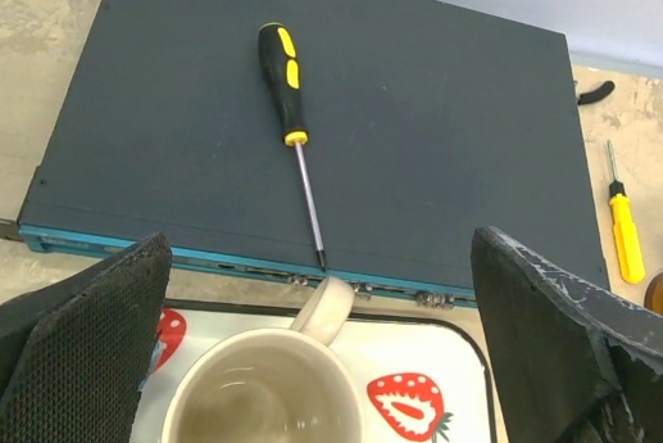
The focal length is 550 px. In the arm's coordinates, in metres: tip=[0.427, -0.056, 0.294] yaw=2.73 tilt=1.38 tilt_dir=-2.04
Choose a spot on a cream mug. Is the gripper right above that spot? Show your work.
Cream mug: pixel (267, 397)
Where the gripper would land: (250, 348)
Error right in the picture ≈ 0.027 m
Error up in the picture ≈ -0.009 m
Picture right, in the arm's axes = (cos(yaw), sin(yaw)) = (cos(2.73), sin(2.73)) = (-0.916, 0.400)
Picture up, in the arm's axes = (-sin(yaw), cos(yaw)) = (-0.400, -0.916)
Move = error right · picture right + error up · picture up = 0.027 · (-0.916, 0.400) + (-0.009) · (-0.400, -0.916) = (-0.021, 0.019) m
New position = tip + move = (0.427, -0.056) + (-0.021, 0.019) = (0.406, -0.037) m
Distance to move = √((-0.021)² + 0.019²) = 0.028 m
Lined up (within 0.02 m)? 0.028 ≥ 0.02, so no
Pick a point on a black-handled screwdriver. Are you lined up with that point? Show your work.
Black-handled screwdriver: pixel (278, 60)
Where the gripper would land: (250, 348)
Error right in the picture ≈ 0.007 m
Error up in the picture ≈ 0.224 m
Picture right, in the arm's axes = (cos(yaw), sin(yaw)) = (cos(2.73), sin(2.73)) = (-0.916, 0.400)
Picture up, in the arm's axes = (-sin(yaw), cos(yaw)) = (-0.400, -0.916)
Move = error right · picture right + error up · picture up = 0.007 · (-0.916, 0.400) + 0.224 · (-0.400, -0.916) = (-0.096, -0.202) m
New position = tip + move = (0.427, -0.056) + (-0.096, -0.202) = (0.331, -0.258) m
Distance to move = √((-0.096)² + (-0.202)²) = 0.224 m
Lined up (within 0.02 m)? 0.224 ≥ 0.02, so no
